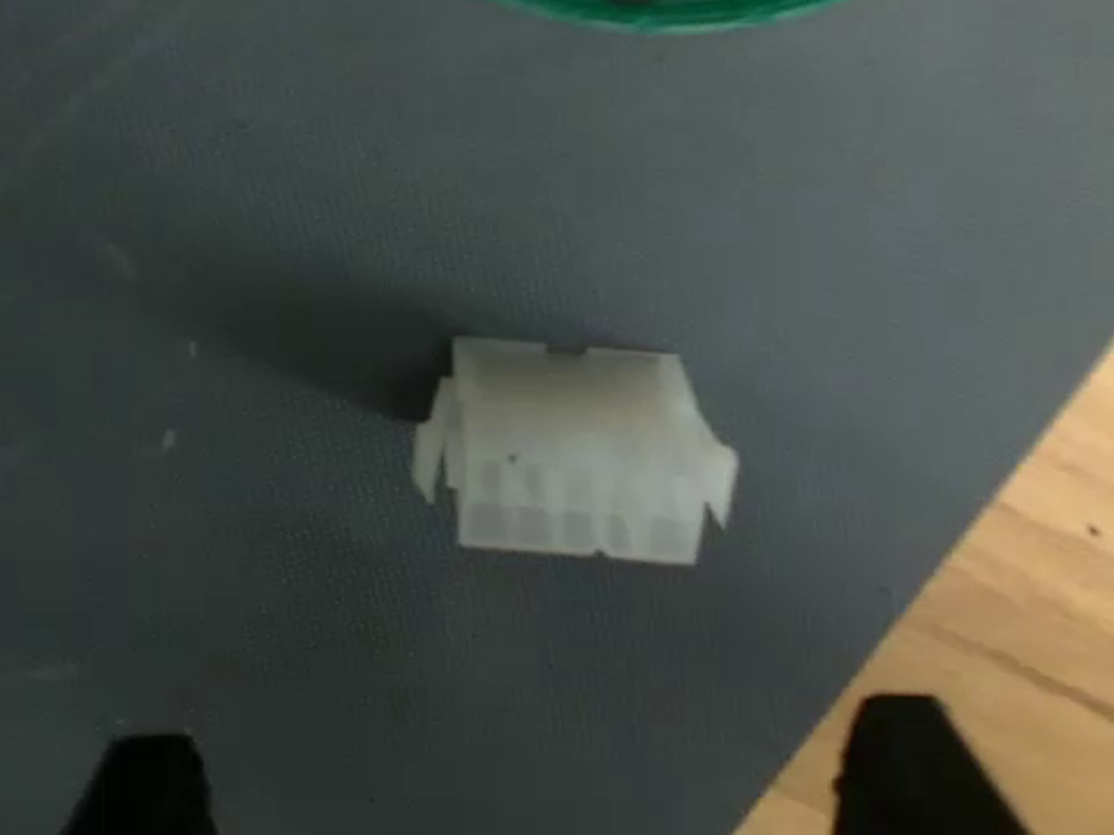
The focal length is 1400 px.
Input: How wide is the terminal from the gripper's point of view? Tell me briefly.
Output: The terminal: about 3.1 cm.
